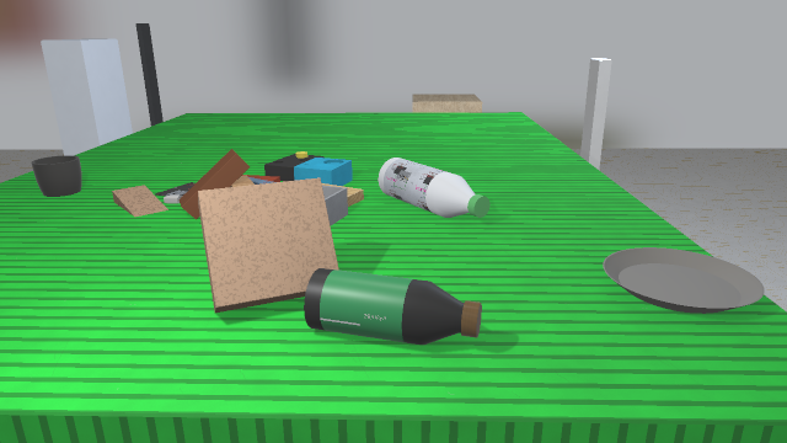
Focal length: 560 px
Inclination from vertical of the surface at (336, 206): 0°
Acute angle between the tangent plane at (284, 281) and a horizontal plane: 57°
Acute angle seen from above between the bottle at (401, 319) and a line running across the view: 17°
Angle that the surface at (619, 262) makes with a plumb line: 53°
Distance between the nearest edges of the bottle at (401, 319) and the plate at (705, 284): 0.17 meters
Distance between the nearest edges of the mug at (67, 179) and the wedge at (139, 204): 0.10 meters
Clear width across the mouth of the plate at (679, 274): 0.15 meters
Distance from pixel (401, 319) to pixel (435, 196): 0.35 meters
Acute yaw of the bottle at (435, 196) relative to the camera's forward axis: 35°
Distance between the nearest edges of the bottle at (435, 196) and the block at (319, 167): 0.09 meters
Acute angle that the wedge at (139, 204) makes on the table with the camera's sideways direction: 49°
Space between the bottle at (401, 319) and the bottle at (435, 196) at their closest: 0.27 meters
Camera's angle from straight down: 71°
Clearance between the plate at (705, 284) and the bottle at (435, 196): 0.18 meters
